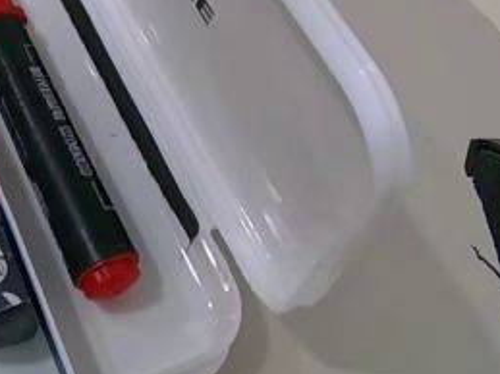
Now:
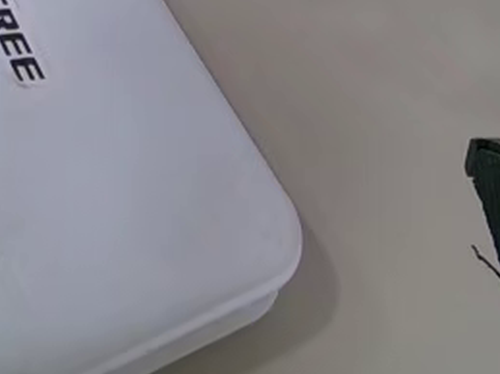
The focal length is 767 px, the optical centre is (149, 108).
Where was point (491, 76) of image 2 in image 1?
[453, 118]
